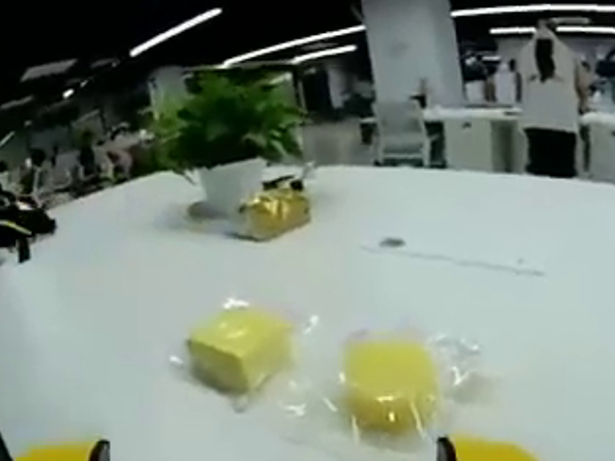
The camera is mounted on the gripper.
How much jaw opening does the bagged yellow block near (238, 348) require in centimeters? Answer: Somewhere near 9.9 centimeters.
Give the depth of the round yellow silicone block near (391, 375) relative to the camera. (Unit: centimeters) Answer: Estimated at 29.9 centimeters.
Which object has the greater depth, the potted plant near (234, 126) or the bagged yellow block near (238, 348)? Answer: The potted plant sits farther back.
